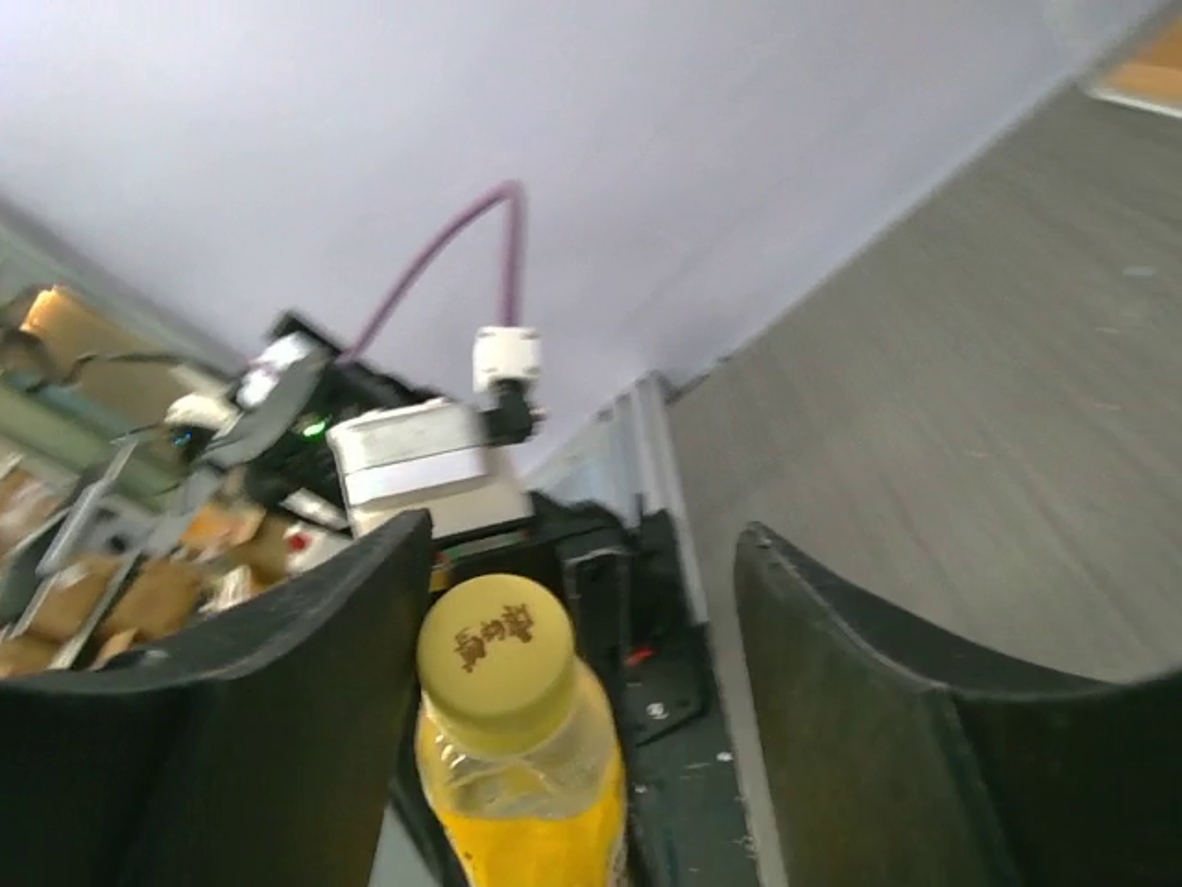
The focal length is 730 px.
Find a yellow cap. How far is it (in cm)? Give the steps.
Position in the image: (499, 666)
Edge pixels: (496, 575), (496, 754)
Span in pixels = 754 - 575 = 179 px
Actual span: about 3.0 cm
Distance from the camera = focal length * actual span / span in pixels = 730 * 3.0 / 179 = 12.2 cm
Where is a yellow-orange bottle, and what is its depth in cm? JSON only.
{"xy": [514, 743], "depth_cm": 12.2}
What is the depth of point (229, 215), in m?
0.680
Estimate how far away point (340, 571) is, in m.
0.107
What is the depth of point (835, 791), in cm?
8.6
